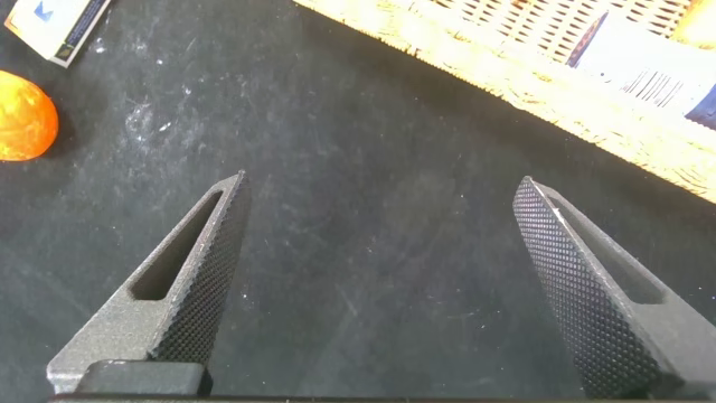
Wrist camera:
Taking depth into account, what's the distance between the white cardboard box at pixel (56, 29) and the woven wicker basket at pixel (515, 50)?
37.5 centimetres
